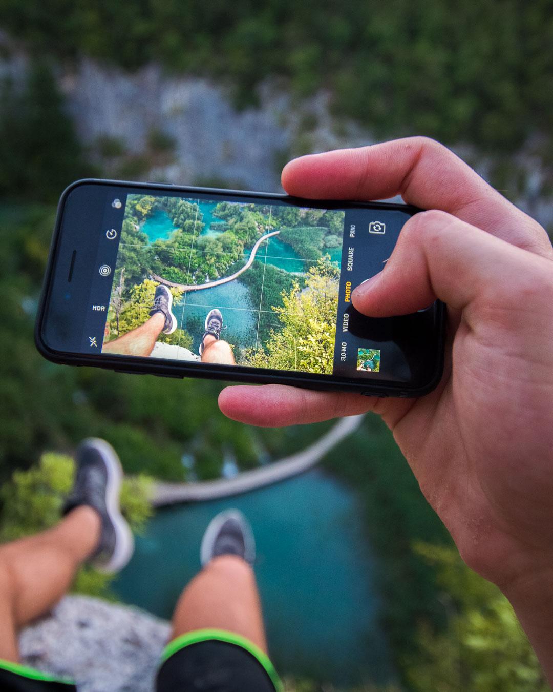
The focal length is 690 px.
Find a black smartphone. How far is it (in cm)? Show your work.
Pixel: (231, 290)
Endpoints: (49, 262), (442, 320)
Size in the image = sqrt((442 - 49)^2 + (320 - 262)^2) = 397 px
True size ≈ 13.6 cm
Distance = focal length * true size / size in the image = 690 * 13.6 / 397 = 23.6 cm
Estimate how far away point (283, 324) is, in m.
0.23
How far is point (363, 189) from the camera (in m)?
0.24
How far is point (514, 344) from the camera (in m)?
0.20
